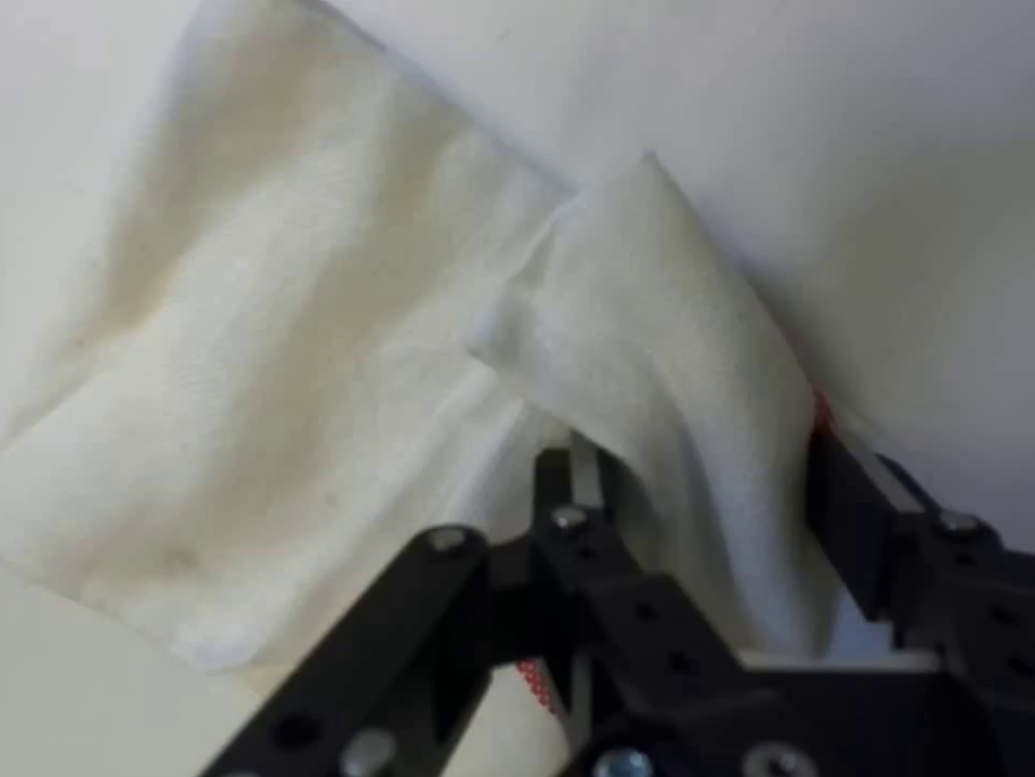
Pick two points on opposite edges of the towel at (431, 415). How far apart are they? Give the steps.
True size ≈ 18.1 cm
Opposite edges: (82, 254), (832, 600)
Apparent size = √((832 − 82)² + (600 − 254)²) = 826 px
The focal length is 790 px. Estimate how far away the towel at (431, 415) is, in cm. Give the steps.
Depth = focal length × true size / apparent size = 790 × 18.1 / 826 = 17.3 cm
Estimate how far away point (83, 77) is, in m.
0.180
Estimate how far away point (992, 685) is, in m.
0.086
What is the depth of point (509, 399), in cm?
16.6
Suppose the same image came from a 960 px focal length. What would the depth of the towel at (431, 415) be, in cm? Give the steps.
Depth = focal length × true size / apparent size = 960 × 18.1 / 826 = 21.0 cm
